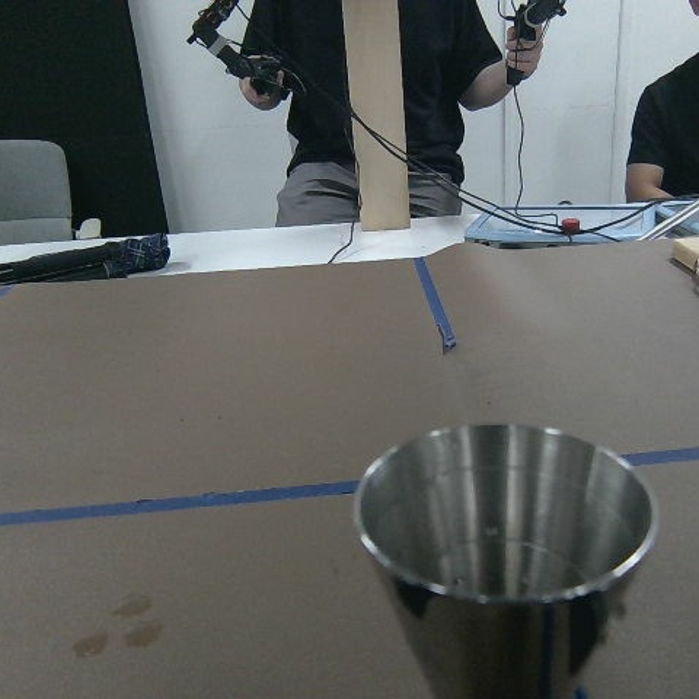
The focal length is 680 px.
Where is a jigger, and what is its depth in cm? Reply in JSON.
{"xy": [506, 535], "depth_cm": 13.5}
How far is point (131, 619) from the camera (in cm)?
24.9
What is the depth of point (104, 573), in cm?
27.4
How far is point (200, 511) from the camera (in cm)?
30.9
